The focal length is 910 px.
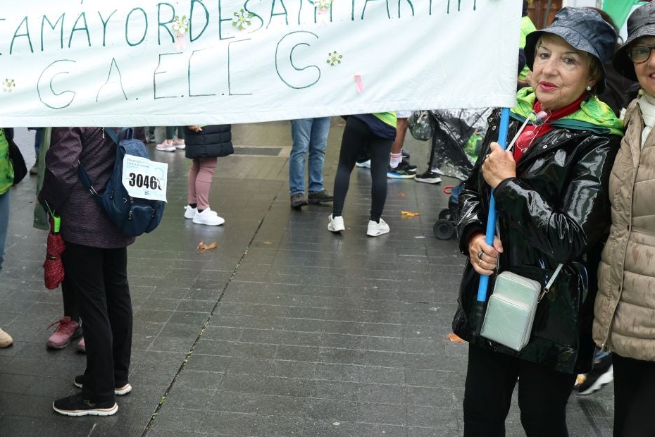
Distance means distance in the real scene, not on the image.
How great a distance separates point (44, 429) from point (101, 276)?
77cm

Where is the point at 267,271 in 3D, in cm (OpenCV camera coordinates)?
(-48, 42, 717)

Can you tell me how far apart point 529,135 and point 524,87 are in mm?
3069

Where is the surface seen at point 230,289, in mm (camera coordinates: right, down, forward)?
(-714, 518, 6644)

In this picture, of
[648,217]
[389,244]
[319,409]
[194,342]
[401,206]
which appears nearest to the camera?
[648,217]

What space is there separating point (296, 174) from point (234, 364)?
4643 millimetres

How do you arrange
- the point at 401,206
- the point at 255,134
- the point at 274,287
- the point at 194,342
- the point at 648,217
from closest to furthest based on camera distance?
1. the point at 648,217
2. the point at 194,342
3. the point at 274,287
4. the point at 401,206
5. the point at 255,134

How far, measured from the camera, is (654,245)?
294cm

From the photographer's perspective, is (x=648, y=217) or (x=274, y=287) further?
(x=274, y=287)

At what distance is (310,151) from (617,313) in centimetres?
687

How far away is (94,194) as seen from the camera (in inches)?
161

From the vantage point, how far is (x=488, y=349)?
319 centimetres

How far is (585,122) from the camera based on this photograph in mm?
3069

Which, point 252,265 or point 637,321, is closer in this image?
point 637,321

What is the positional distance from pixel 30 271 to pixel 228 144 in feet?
7.50

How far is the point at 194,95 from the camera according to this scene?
2821mm

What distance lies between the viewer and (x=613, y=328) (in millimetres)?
3002

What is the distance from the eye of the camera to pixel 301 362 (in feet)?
17.3

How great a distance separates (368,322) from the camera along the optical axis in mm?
6058

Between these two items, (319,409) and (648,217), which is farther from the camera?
(319,409)

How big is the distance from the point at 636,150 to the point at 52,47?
1869 mm

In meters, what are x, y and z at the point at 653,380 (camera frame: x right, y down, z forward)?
(0.99, 0.50, 3.00)

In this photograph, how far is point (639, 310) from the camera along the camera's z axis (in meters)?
2.94
